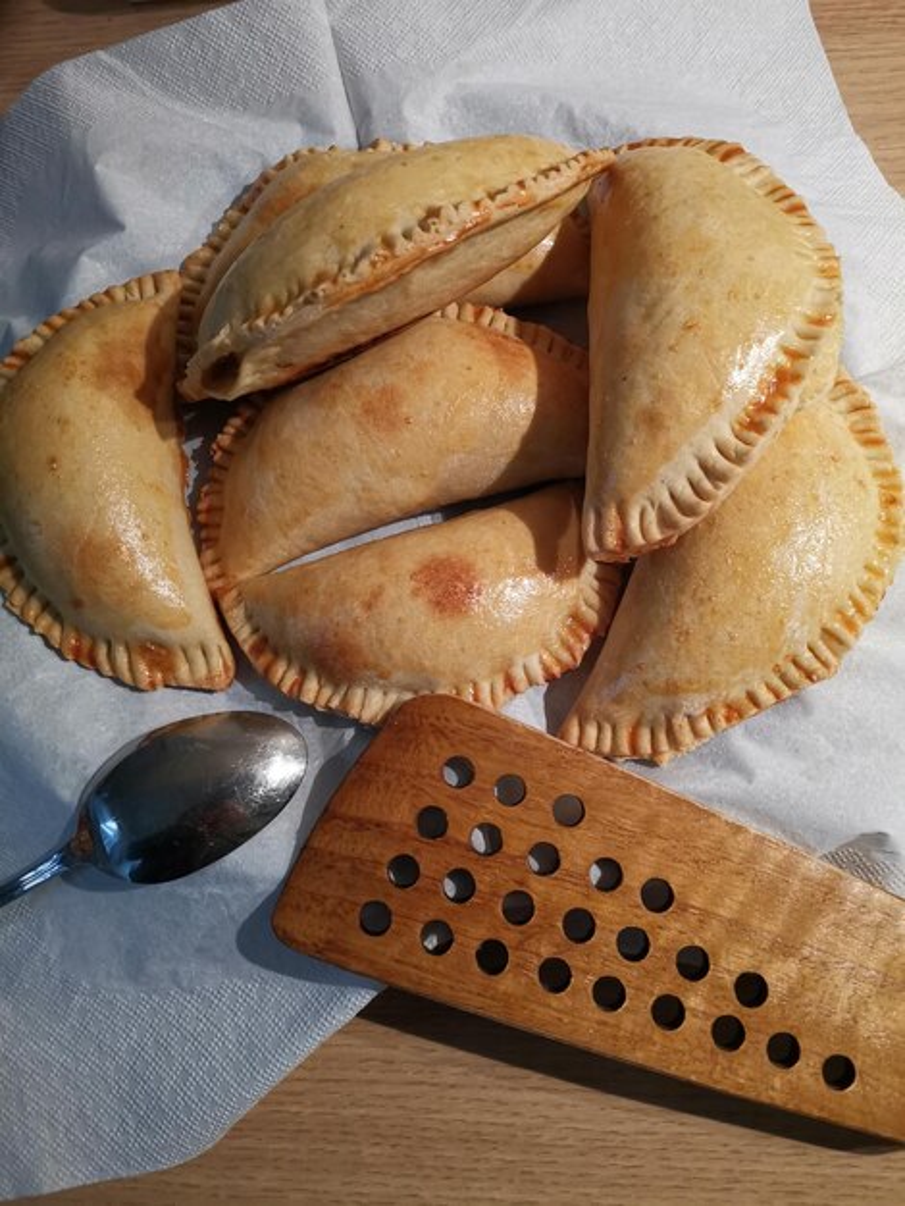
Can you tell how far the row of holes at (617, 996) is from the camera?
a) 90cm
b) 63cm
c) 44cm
c)
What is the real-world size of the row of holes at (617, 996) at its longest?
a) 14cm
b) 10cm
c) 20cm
a)
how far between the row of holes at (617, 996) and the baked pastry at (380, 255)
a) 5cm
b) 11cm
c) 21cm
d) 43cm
c)
